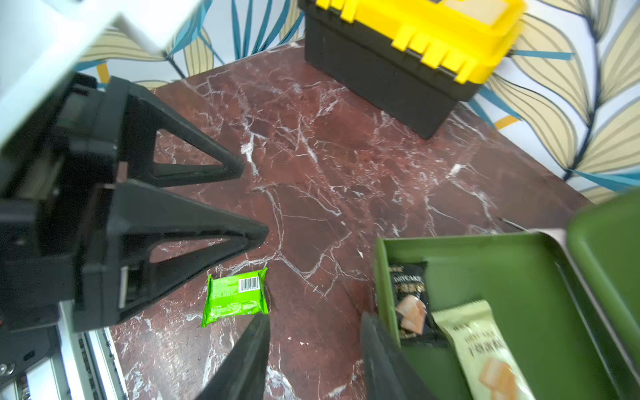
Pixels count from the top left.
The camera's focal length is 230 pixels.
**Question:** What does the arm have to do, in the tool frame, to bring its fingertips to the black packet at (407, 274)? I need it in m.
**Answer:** Right by 0.099 m, down by 0.090 m, forward by 0.121 m.

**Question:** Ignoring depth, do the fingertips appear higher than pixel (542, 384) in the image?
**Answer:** Yes.

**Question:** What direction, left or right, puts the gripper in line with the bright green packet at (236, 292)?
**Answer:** Left.

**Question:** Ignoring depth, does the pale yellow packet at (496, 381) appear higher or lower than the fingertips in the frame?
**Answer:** Lower.

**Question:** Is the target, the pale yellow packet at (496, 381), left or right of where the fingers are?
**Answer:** Right.

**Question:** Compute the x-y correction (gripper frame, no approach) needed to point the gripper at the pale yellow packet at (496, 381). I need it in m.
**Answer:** Right by 0.157 m, down by 0.132 m.

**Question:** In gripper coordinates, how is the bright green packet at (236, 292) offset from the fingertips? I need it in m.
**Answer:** Left by 0.096 m, down by 0.131 m, forward by 0.133 m.

